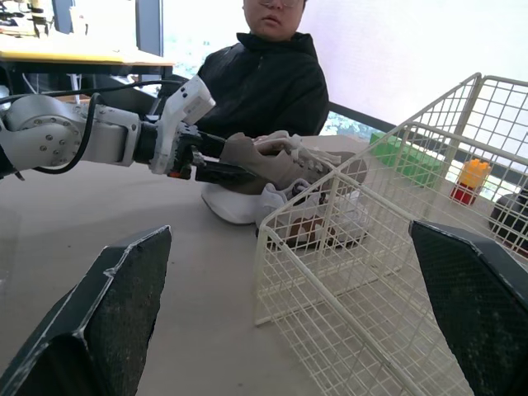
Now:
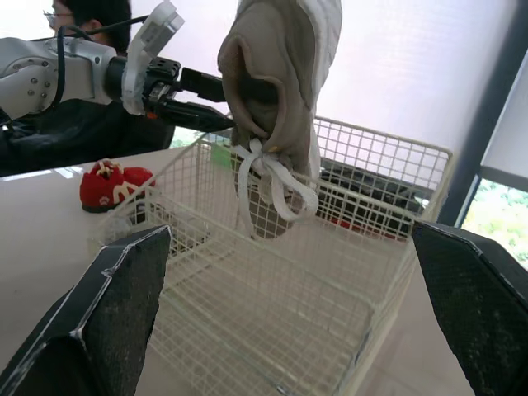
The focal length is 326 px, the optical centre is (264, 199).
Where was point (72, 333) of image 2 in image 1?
on the gripper
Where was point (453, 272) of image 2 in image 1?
on the gripper
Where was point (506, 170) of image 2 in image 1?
out of view
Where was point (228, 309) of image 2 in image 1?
[401, 353]
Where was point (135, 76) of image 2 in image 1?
moved
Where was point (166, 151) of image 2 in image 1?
[317, 138]
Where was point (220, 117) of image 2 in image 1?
moved
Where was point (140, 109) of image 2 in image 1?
moved
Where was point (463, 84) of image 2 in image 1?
out of view
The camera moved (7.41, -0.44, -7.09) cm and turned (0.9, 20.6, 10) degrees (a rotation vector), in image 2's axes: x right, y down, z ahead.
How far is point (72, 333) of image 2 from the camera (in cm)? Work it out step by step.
Same point in image 1: it moves with the camera, so can't triangulate
Depth by eye ≈ 5.6 cm
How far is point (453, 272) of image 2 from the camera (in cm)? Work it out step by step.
Same point in image 1: it moves with the camera, so can't triangulate
Depth by eye ≈ 7.8 cm
